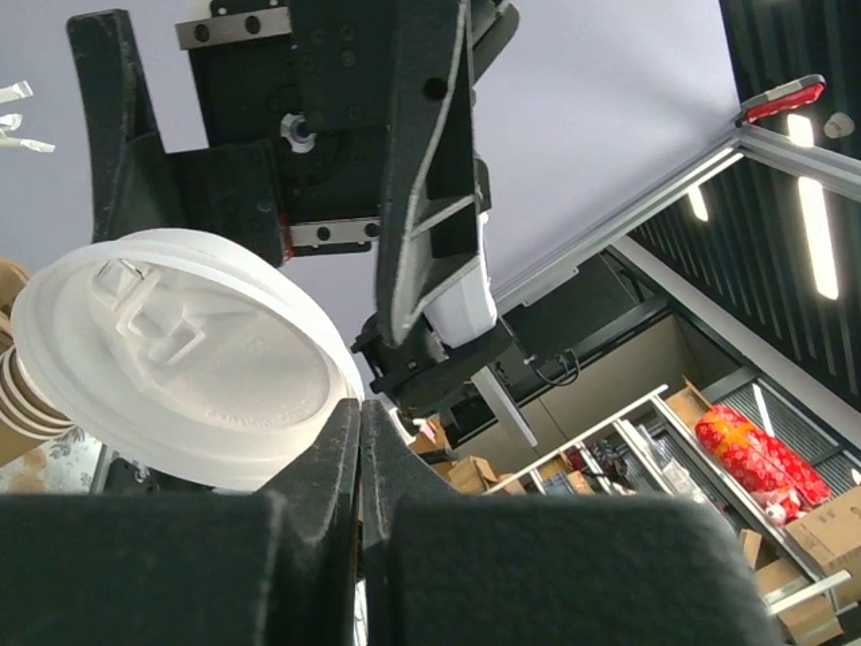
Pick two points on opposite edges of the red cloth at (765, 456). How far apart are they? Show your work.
Actual size: about 37.8 cm
Opposite edges: (743, 487), (778, 440)
Apparent size = sqrt((778 - 743)^2 + (487 - 440)^2) = 59 px
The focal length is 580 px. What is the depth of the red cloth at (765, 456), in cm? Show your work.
Depth = focal length * actual size / apparent size = 580 * 37.8 / 59 = 371.6 cm
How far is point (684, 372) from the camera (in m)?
4.522
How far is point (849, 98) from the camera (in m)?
2.509
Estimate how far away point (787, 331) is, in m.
3.947
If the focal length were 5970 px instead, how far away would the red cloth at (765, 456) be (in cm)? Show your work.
Depth = focal length * actual size / apparent size = 5970 * 37.8 / 59 = 3824.8 cm
